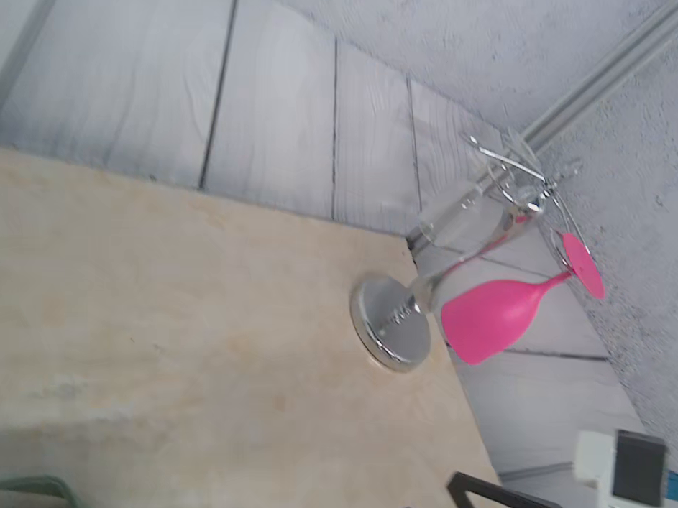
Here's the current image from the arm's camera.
[INFO] further back: pixel (413,283) or pixel (171,195): pixel (413,283)
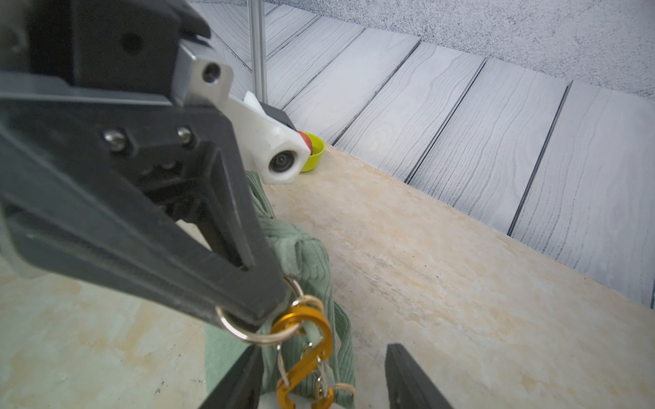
[INFO] further back: pixel (367,341) or pixel (568,116): pixel (568,116)
